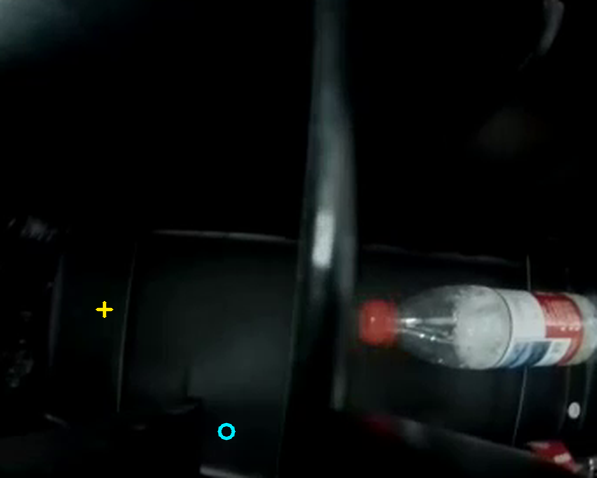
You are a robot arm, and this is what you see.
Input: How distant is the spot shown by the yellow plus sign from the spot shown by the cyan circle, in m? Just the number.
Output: 0.206
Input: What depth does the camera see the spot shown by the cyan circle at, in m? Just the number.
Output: 0.230
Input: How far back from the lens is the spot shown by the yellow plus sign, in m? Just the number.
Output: 0.258
